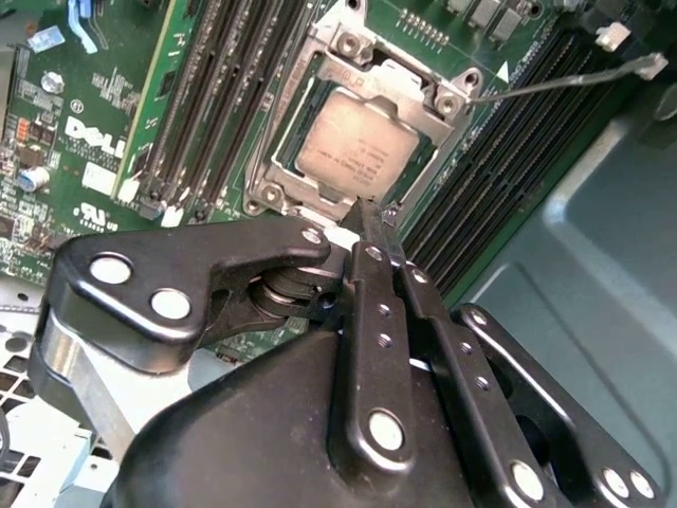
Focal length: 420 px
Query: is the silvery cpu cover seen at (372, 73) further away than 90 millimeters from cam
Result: Yes.
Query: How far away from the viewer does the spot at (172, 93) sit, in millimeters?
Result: The spot at (172, 93) sits about 166 millimeters away.
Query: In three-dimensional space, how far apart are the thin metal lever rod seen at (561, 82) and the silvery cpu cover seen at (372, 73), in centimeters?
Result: approx 6.4 centimeters
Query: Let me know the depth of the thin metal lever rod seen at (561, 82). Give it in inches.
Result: 5.0 inches or so.
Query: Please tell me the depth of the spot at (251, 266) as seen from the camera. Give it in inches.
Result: I'd say 3.6 inches.
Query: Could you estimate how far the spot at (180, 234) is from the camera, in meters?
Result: Somewhere near 0.086 meters.
